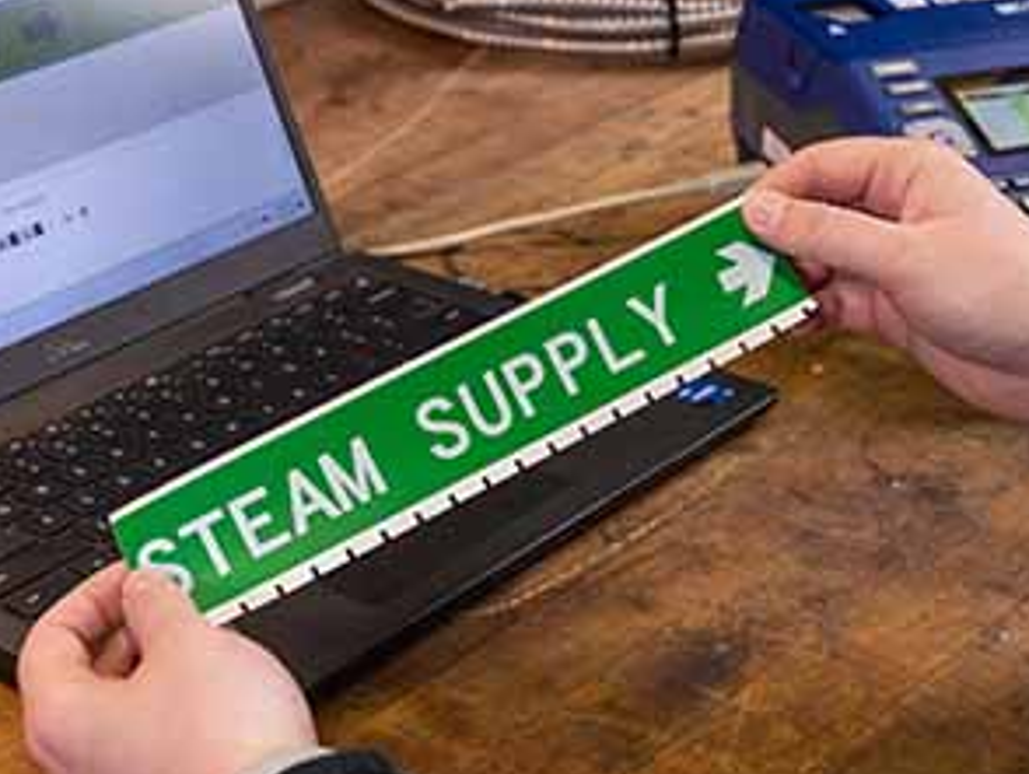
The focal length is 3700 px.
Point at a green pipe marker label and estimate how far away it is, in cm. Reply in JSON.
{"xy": [460, 415], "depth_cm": 134.9}
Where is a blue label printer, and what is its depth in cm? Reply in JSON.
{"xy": [1006, 110], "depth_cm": 164.7}
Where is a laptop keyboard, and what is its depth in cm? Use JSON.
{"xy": [141, 443], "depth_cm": 146.2}
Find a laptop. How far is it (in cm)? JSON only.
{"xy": [12, 236], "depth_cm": 150.6}
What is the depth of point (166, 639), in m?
1.230
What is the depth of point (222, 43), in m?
1.585
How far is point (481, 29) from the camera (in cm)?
199.3
